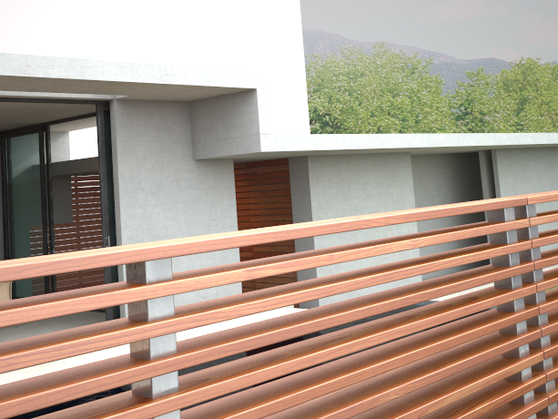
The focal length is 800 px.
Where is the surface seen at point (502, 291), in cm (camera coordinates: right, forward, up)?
(85, 315, -30)

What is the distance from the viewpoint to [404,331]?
8.49ft

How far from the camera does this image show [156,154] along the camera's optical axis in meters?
12.1

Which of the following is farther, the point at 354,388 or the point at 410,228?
the point at 410,228

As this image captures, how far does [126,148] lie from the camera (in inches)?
460

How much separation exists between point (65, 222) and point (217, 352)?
1500 centimetres

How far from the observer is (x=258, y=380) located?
2.11 meters

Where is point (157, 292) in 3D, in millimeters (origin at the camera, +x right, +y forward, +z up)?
(-279, 1883, -188)

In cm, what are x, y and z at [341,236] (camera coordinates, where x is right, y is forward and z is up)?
(117, 1523, -48)

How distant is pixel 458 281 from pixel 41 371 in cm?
736

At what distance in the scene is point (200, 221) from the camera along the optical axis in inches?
500

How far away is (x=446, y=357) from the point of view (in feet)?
9.49

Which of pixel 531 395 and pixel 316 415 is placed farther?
pixel 531 395

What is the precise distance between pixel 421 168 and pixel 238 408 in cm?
1830

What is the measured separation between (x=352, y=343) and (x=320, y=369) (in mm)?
141

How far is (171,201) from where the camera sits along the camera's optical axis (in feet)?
40.3

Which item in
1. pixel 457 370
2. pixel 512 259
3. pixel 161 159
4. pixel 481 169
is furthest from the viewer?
pixel 481 169

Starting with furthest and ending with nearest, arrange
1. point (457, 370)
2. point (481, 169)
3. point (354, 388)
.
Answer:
1. point (481, 169)
2. point (457, 370)
3. point (354, 388)

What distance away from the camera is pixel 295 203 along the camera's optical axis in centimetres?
1489

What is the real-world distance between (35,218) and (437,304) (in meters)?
12.7

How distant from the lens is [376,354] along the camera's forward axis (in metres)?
2.61

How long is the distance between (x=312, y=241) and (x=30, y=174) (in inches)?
208

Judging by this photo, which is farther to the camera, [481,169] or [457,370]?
[481,169]
